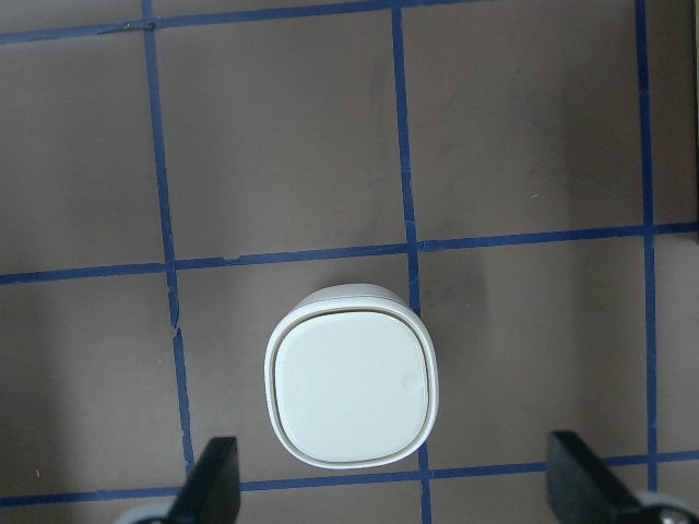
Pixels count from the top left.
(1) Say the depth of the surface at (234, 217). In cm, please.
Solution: Its depth is about 50.7 cm.
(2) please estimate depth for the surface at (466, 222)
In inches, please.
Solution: 20.0 in, roughly.
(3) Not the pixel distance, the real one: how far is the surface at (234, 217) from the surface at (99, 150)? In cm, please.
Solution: Looks like 14.7 cm.
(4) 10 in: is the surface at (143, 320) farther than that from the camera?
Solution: yes
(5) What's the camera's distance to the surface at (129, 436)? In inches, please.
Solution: It's about 20.8 in away.
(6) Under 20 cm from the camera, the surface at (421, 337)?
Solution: no
